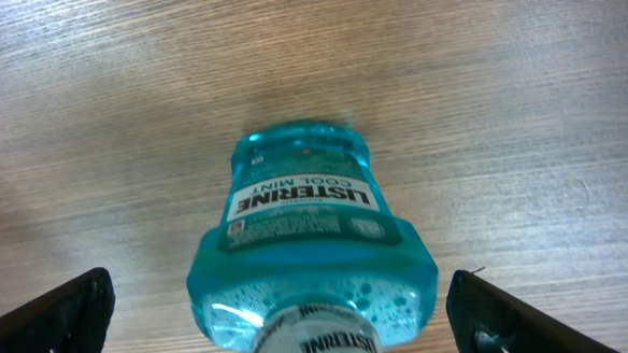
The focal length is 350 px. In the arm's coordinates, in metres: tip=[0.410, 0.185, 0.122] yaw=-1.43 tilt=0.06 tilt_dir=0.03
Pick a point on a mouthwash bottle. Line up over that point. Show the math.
Mouthwash bottle: pixel (313, 276)
Going straight down, the gripper lands at: (280, 227)
Offset right in the image ≈ 0.010 m
Offset up in the image ≈ -0.007 m
Image right, in the arm's axes = (cos(yaw), sin(yaw)) = (cos(-1.43), sin(-1.43)) = (0.140, -0.990)
Image up, in the arm's axes = (-sin(yaw), cos(yaw)) = (0.990, 0.140)
Move = offset right × image right + offset up × image up = 0.010 × (0.140, -0.990) + (-0.007) × (0.990, 0.140) = (-0.006, -0.011) m
New position = tip + move = (0.410, 0.185) + (-0.006, -0.011) = (0.404, 0.174) m
Length of the move = √((-0.006)² + (-0.011)²) = 0.013 m
Already lined up (within 0.02 m)? 0.013 < 0.02, so yes
